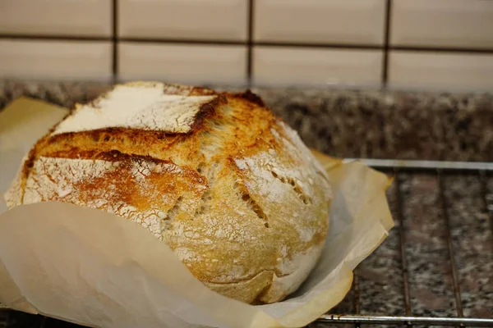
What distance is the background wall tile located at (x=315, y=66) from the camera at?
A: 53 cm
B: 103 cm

B

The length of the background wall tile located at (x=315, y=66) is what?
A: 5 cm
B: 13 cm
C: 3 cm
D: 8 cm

B

